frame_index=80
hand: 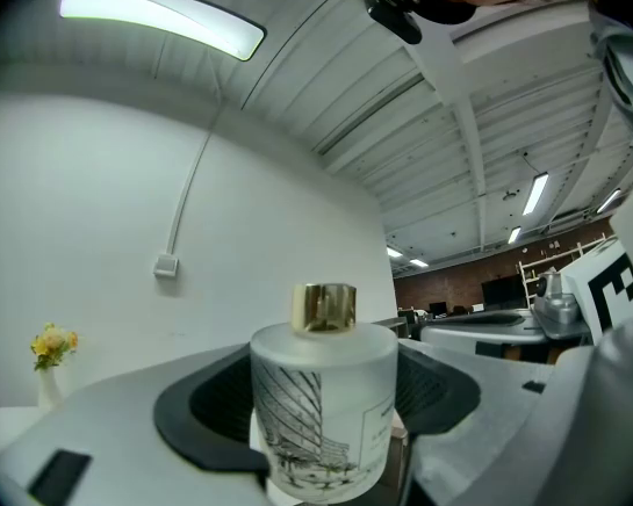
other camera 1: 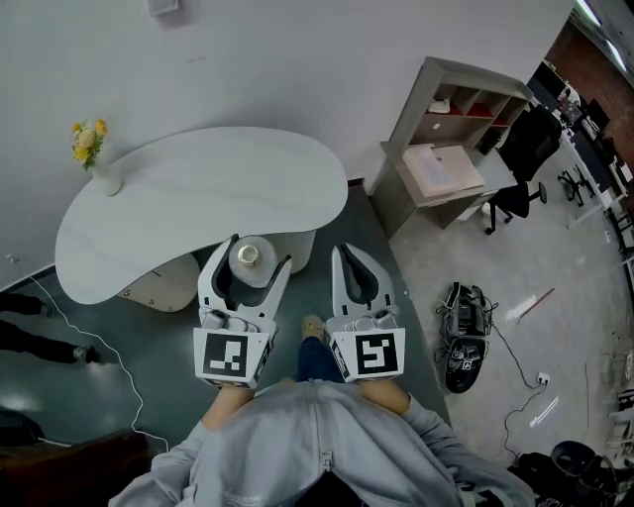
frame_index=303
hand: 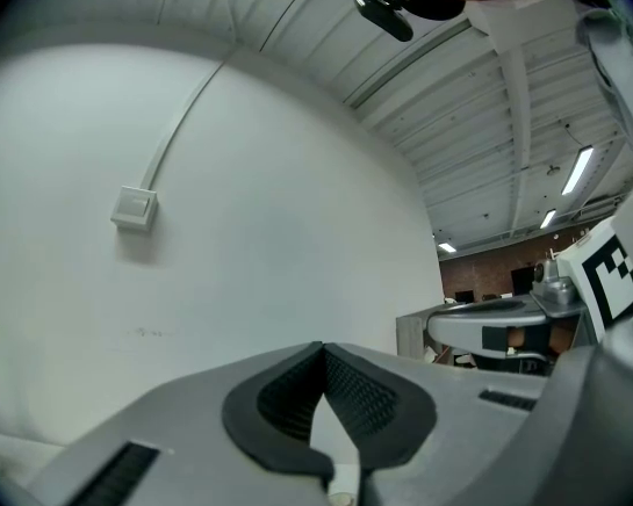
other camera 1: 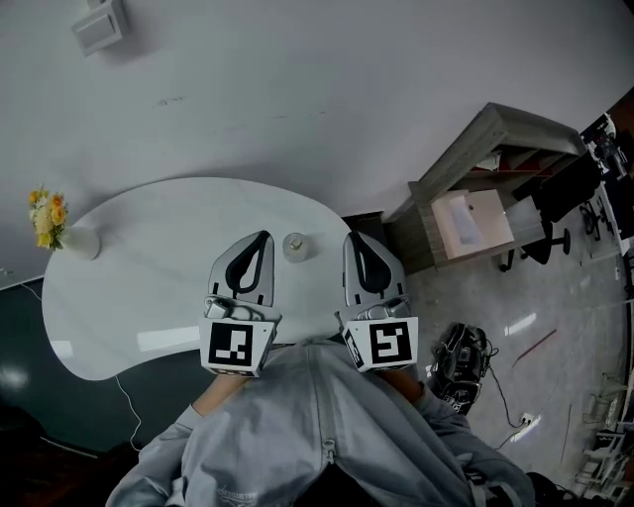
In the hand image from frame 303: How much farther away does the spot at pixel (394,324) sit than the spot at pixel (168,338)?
Estimated 0.45m.

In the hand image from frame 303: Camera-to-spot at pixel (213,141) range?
Around 0.45m.

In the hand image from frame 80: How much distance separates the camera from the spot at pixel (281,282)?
0.91m from the camera.

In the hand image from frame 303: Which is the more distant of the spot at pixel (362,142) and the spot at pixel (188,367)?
That would be the spot at pixel (362,142).

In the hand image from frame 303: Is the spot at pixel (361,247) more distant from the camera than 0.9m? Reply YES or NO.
NO.

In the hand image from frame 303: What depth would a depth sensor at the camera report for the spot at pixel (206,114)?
It's roughly 0.45m from the lens.

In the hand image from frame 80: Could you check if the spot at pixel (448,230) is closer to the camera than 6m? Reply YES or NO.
YES.

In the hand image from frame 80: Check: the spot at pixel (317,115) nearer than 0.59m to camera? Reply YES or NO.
NO.

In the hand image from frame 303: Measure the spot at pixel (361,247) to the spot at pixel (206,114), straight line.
It comes to 0.77m.

